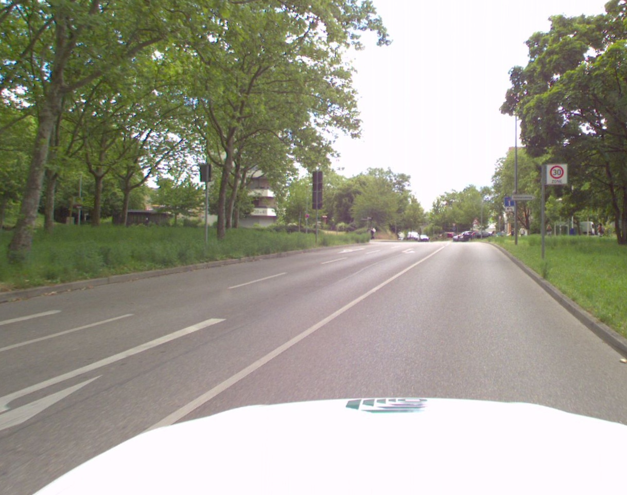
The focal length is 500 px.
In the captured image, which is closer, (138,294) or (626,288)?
(626,288)

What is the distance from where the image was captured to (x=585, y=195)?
965 inches

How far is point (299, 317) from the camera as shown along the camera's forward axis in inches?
301

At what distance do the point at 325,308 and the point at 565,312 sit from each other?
3.83m

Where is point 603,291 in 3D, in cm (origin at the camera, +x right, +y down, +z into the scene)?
(498, 76, 804)

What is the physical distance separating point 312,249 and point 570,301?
16880 mm

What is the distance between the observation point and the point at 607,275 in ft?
33.5

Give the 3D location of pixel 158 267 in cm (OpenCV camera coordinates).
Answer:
(-396, 48, 1389)

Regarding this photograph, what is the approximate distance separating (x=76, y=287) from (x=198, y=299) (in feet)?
10.3

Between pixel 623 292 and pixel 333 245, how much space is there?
2001 centimetres

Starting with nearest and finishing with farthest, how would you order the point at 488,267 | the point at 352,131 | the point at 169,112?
the point at 488,267, the point at 352,131, the point at 169,112

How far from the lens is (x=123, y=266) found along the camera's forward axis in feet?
42.9

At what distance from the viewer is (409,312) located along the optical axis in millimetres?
7863

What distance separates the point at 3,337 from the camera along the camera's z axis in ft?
23.0

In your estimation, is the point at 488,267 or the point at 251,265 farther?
the point at 251,265

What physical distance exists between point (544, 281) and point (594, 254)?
583 centimetres

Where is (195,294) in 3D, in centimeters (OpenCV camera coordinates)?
(-224, 87, 1033)

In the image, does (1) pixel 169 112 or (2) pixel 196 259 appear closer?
(2) pixel 196 259

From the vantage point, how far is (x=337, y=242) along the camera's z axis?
2895 cm

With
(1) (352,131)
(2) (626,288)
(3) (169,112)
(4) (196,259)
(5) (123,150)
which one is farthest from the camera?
(5) (123,150)

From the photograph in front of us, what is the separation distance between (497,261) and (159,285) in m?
10.6

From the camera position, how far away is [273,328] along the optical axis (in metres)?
6.99

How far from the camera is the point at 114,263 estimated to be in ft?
42.1
